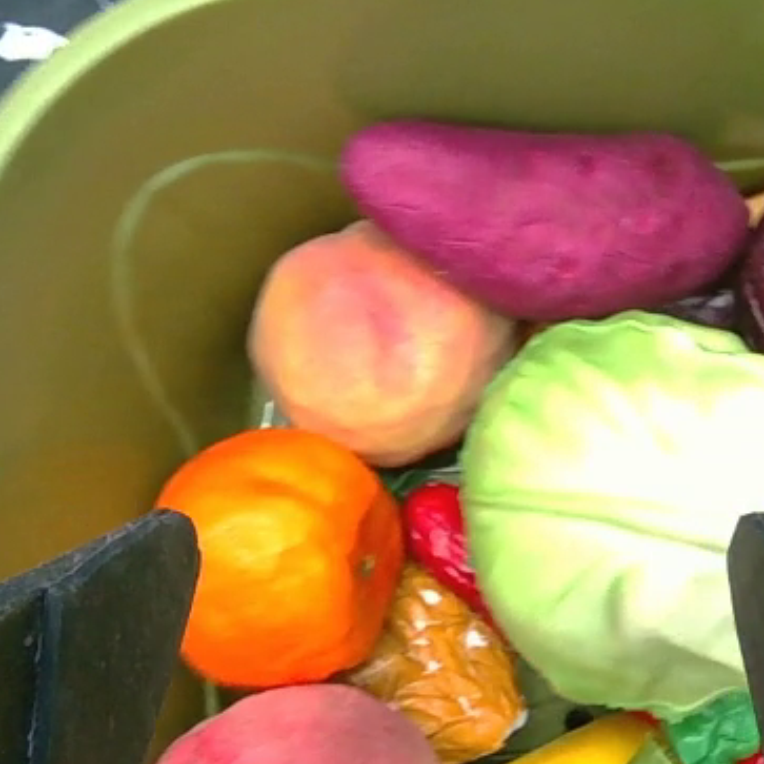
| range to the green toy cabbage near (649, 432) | 20 centimetres |
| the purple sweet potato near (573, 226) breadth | 5 centimetres |
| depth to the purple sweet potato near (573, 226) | 22 centimetres |
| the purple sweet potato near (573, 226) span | 10 centimetres |
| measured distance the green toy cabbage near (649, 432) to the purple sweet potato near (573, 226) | 6 centimetres |
